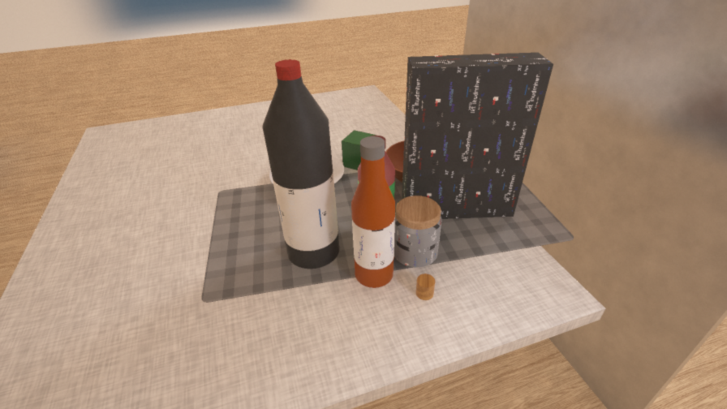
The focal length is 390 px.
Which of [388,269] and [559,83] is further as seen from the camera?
[559,83]

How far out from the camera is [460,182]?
0.67 m

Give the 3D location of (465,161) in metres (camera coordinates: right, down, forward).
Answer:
(0.168, -0.070, 0.647)

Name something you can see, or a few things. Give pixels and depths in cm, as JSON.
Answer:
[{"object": "bottle", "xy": [302, 170], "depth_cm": 51.8}, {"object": "box", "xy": [471, 129], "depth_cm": 61.2}, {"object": "jar", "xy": [417, 230], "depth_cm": 57.7}]

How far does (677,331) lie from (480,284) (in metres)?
0.53

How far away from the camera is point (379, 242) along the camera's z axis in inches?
21.22

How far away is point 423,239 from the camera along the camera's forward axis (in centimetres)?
58.3

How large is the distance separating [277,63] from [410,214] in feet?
0.91

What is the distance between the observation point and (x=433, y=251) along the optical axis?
0.61m

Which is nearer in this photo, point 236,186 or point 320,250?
point 320,250

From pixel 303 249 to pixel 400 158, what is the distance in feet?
1.13

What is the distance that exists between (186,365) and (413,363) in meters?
0.29

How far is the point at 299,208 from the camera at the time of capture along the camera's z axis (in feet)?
1.82

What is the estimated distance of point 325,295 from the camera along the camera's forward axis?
58.6cm

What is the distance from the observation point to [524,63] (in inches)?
21.91

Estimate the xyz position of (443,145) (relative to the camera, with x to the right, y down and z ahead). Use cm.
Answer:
(12.8, -9.4, 62.8)

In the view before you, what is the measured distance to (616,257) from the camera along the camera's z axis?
912 millimetres

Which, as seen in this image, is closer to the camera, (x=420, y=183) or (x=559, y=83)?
(x=420, y=183)
